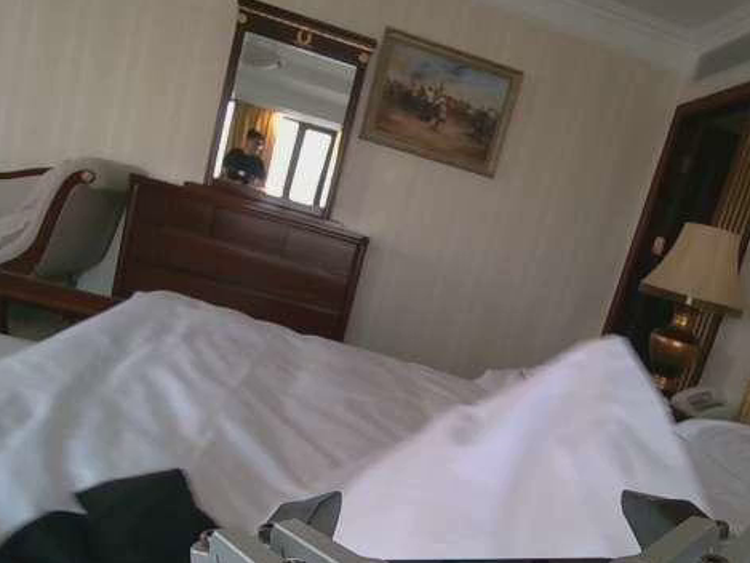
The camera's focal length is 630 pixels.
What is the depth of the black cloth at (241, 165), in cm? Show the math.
Physical size ≈ 21.7 cm
Endpoints: (225, 161), (265, 171)
Size in pixels = √((265 - 225)² + (171 - 161)²) = 41 px
Depth = focal length × physical size / size in pixels = 630 × 21.7 / 41 = 333.4 cm
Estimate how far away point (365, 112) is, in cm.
346.4
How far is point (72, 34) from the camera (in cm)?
318.7
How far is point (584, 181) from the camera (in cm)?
372.8
